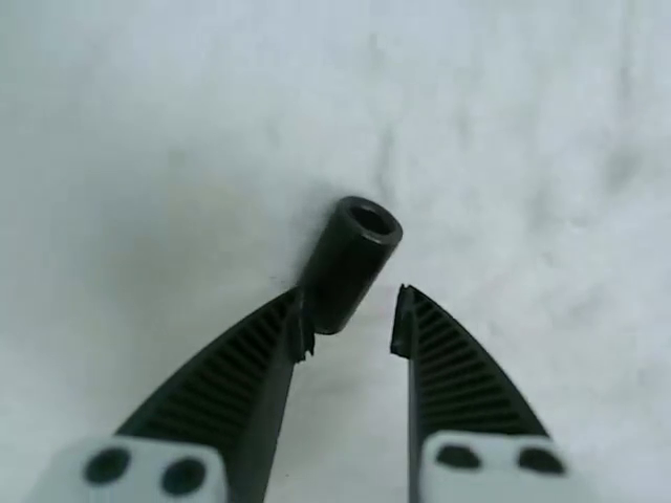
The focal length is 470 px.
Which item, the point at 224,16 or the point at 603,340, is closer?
the point at 224,16

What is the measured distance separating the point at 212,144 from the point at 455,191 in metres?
0.062

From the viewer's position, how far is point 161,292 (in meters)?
0.128

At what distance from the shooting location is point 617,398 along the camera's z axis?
16.0 centimetres

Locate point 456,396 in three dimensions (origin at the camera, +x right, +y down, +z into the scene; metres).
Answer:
(0.022, 0.029, 0.095)

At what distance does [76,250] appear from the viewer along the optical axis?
122mm

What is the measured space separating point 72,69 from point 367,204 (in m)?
0.073

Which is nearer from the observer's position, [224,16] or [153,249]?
[224,16]

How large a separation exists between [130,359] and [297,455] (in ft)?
0.201

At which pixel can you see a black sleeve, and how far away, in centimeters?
[348,261], 11.8 centimeters

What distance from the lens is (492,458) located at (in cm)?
7.7

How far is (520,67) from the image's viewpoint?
111 mm

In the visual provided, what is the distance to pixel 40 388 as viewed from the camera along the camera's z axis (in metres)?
0.141

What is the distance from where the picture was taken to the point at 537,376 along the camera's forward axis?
154 mm

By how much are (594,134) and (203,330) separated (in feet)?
0.380

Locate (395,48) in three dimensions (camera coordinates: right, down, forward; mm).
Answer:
(11, -46, 108)

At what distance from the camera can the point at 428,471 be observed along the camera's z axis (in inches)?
2.95

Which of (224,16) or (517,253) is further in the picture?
(517,253)
